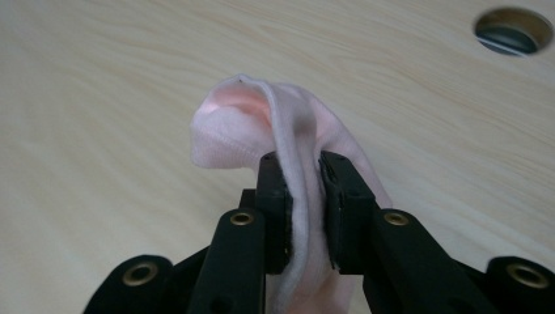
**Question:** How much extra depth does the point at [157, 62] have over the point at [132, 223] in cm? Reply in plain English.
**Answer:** The point at [157, 62] is farther from the camera than the point at [132, 223] by 6.4 centimeters.

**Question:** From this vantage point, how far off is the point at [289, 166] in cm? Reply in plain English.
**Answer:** The distance between the lens and the point at [289, 166] is 8.5 centimeters.

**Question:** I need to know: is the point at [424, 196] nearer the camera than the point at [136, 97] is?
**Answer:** yep

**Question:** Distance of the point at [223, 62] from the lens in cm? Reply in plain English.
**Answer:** The scene depth at the point at [223, 62] is 24.0 centimeters.

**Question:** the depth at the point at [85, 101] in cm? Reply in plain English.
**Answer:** In camera coordinates, the point at [85, 101] has a depth of 24.7 centimeters.

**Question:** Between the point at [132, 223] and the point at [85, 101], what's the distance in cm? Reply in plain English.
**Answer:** The direct distance between the point at [132, 223] and the point at [85, 101] works out to 13.0 centimeters.

